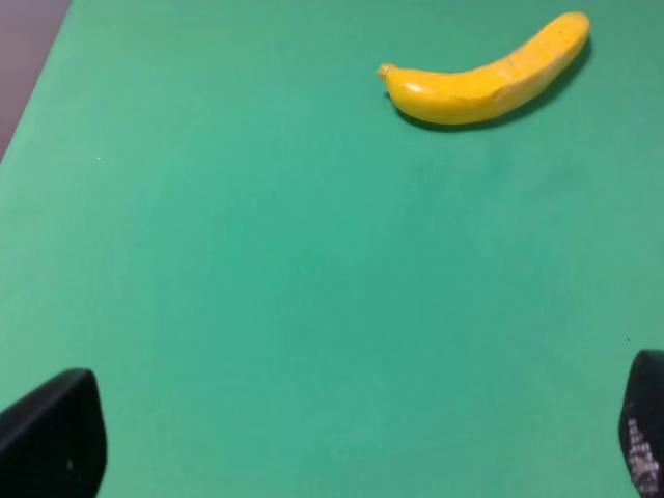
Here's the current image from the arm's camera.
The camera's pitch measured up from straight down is 32°.
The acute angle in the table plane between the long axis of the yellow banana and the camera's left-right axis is 21°.
